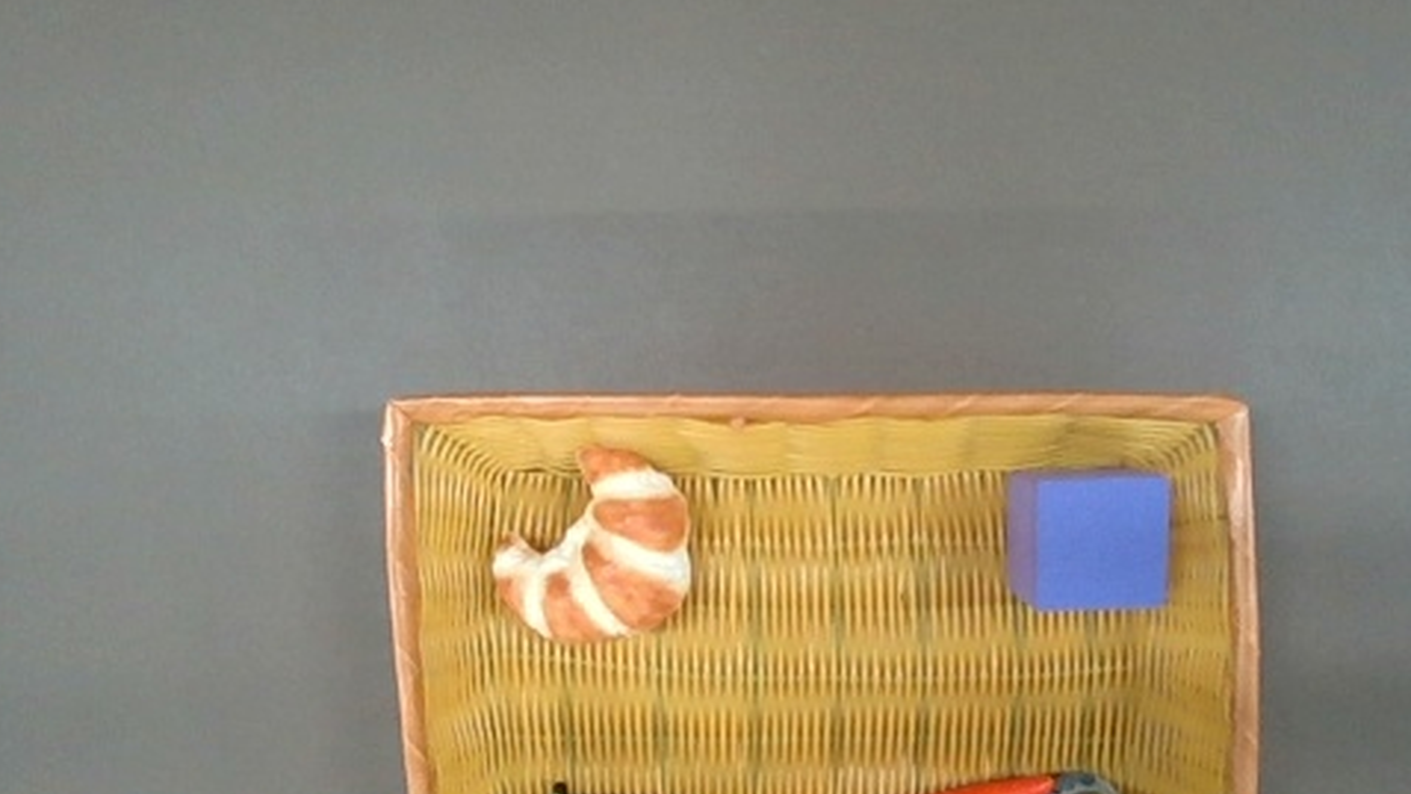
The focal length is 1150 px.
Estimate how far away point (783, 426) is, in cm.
53.0
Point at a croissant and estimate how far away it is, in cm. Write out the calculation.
Pixel: (615, 577)
Opposite edges: (542, 633), (669, 482)
Size in the image = sqrt((669 - 542)^2 + (633 - 482)^2) = 197 px
Real size: about 9.5 cm
Distance from the camera = focal length * real size / size in the image = 1150 * 9.5 / 197 = 55.5 cm
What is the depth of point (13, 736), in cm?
60.2
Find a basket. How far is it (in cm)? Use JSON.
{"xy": [851, 659], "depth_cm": 58.9}
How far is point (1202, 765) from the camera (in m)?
0.550
